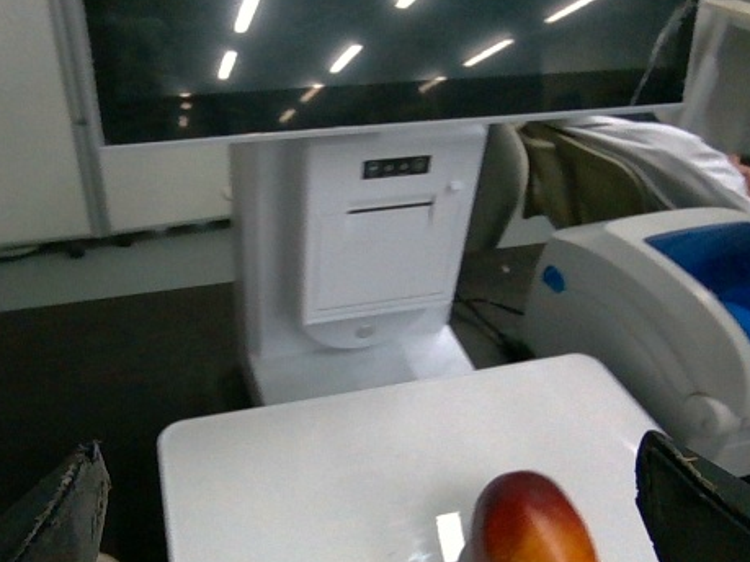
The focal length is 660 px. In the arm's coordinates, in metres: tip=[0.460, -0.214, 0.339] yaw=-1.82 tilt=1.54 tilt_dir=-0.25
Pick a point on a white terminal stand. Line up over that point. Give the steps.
White terminal stand: pixel (343, 250)
Going straight down, the gripper lands: below the image
Gap right in the image: about 0.025 m
Gap up in the image: about 0.345 m
Image right, in the arm's axes = (cos(yaw), sin(yaw)) = (cos(-1.82), sin(-1.82)) = (-0.247, -0.969)
Image up, in the arm's axes = (-sin(yaw), cos(yaw)) = (0.969, -0.247)
Move = gap right * image right + gap up * image up = 0.025 * (-0.247, -0.969) + 0.345 * (0.969, -0.247) = (0.328, -0.109) m
Goal = tip + move = (0.460, -0.214) + (0.328, -0.109) = (0.788, -0.323) m
Distance to move = sqrt(0.328^2 + (-0.109)^2) = 0.346 m
Lined up to begin with (within 0.02 m)? 0.346 >= 0.02, so no
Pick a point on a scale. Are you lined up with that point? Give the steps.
Scale: pixel (311, 539)
Going straight down, the gripper lands: below the image
Gap right in the image: about 0.004 m
Gap up in the image: about 0.187 m
Image right, in the arm's axes = (cos(yaw), sin(yaw)) = (cos(-1.82), sin(-1.82)) = (-0.247, -0.969)
Image up, in the arm's axes = (-sin(yaw), cos(yaw)) = (0.969, -0.247)
Move = gap right * image right + gap up * image up = 0.004 * (-0.247, -0.969) + 0.187 * (0.969, -0.247) = (0.180, -0.050) m
Goal = tip + move = (0.460, -0.214) + (0.180, -0.050) = (0.640, -0.264) m
Distance to move = sqrt(0.180^2 + (-0.050)^2) = 0.187 m
Lined up (within 0.02 m)? 0.187 >= 0.02, so no
